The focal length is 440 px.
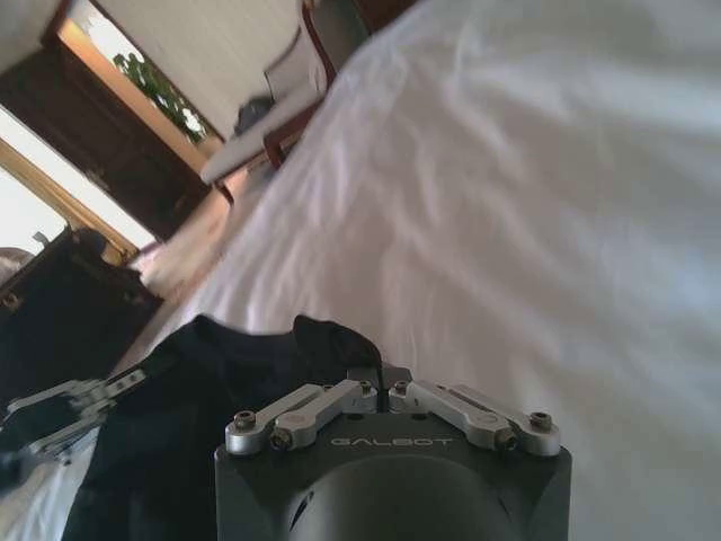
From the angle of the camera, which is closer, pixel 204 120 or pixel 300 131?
pixel 300 131

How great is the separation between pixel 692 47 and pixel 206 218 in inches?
169.30

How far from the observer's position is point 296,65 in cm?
341.4

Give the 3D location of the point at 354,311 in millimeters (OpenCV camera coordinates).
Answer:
(-1, 37, 433)

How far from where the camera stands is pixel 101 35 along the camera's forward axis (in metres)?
4.042

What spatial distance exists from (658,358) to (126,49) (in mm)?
4985

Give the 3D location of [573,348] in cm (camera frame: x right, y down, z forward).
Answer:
(13.4, 4.6, 26.9)

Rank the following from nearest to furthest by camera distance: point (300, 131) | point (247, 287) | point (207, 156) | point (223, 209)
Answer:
1. point (247, 287)
2. point (300, 131)
3. point (223, 209)
4. point (207, 156)

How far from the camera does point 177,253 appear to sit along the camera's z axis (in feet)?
13.391

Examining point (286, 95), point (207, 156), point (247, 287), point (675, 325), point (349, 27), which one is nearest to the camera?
point (675, 325)

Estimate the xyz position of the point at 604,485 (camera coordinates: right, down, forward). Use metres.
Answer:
(0.120, 0.102, 0.210)

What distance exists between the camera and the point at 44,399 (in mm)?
307

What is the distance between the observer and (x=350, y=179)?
662 millimetres

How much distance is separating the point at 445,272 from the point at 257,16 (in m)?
3.625

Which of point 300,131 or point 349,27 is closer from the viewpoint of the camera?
point 300,131

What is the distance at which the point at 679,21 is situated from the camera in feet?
1.276

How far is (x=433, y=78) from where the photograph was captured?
29.09 inches

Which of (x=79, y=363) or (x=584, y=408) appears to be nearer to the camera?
(x=584, y=408)

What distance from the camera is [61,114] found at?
13.389 feet

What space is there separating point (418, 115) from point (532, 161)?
0.304m

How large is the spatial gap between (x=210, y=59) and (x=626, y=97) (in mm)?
4005

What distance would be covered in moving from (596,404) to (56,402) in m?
0.350

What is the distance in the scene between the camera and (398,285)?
0.419m
